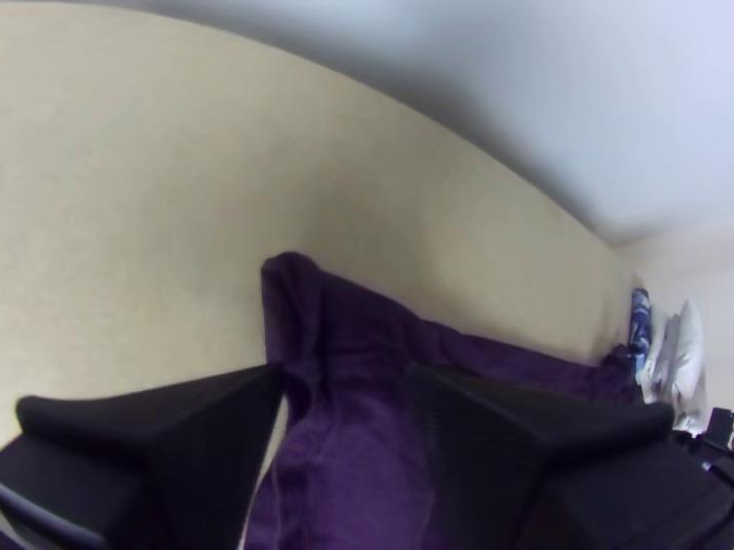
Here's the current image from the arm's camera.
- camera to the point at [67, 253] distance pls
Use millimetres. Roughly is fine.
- 91 millimeters
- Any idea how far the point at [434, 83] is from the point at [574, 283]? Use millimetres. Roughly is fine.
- 285 millimeters
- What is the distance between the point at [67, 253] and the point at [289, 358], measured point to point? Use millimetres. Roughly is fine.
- 95 millimeters
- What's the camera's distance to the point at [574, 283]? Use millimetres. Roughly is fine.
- 332 millimeters
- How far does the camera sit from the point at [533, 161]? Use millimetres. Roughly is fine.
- 533 millimeters
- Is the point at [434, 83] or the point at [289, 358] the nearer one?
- the point at [289, 358]
